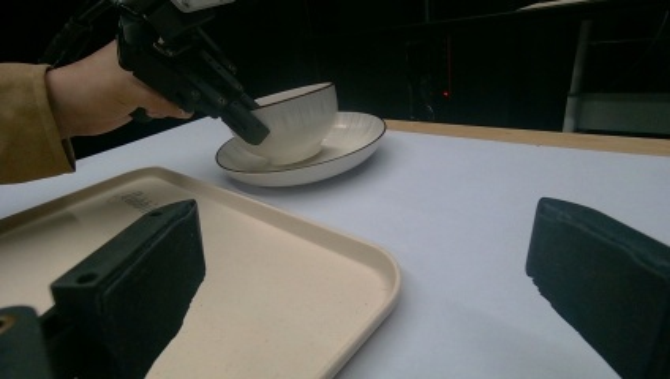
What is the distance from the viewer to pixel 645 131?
4.544 feet

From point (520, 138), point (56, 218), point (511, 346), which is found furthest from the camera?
point (520, 138)

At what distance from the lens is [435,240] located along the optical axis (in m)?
0.222

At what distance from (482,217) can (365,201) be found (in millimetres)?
89

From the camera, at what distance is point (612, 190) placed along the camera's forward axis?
239mm

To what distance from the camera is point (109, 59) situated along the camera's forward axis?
0.283m

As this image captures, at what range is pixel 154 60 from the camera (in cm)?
26.6

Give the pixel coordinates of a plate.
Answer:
(348, 149)

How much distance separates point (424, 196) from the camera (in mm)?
273

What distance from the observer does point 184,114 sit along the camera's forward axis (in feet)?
1.014

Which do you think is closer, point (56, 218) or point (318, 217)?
point (318, 217)

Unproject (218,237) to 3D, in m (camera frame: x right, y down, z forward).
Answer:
(-0.087, 0.036, 0.261)

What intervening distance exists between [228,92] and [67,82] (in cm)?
13.0

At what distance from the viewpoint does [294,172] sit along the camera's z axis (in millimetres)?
290

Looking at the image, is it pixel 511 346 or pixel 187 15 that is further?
pixel 187 15

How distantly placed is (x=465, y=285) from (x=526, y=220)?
0.257ft

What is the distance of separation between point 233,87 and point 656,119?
1.732 metres

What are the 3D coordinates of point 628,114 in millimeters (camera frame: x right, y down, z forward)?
(1204, -311, 1391)
